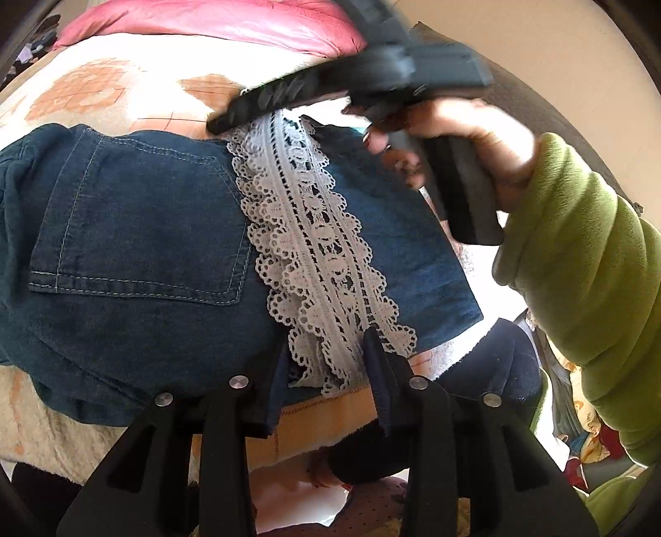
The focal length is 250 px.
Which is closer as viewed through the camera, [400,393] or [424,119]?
[400,393]

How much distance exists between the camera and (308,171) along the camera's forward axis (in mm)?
173

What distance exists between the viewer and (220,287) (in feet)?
0.380

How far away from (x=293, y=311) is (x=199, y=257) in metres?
0.055

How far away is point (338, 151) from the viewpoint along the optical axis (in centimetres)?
21.5

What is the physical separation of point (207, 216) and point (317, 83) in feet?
0.303

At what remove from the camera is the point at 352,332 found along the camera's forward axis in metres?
0.132

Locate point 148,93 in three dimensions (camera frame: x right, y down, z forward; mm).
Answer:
(-203, -202, 175)

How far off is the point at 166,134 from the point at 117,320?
13.6 centimetres

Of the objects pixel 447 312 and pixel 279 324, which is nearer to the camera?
pixel 279 324

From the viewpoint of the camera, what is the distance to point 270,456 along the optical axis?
0.366 ft

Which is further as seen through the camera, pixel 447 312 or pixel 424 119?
pixel 447 312

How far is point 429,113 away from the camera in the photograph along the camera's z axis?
107 millimetres

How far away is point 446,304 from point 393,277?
5.9 centimetres

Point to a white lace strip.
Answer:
(314, 256)

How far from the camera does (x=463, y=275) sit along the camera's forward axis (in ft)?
0.732

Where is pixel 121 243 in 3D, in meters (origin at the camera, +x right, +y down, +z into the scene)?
(-0.097, -0.013, 0.089)

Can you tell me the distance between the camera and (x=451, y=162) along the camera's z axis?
13.9 centimetres
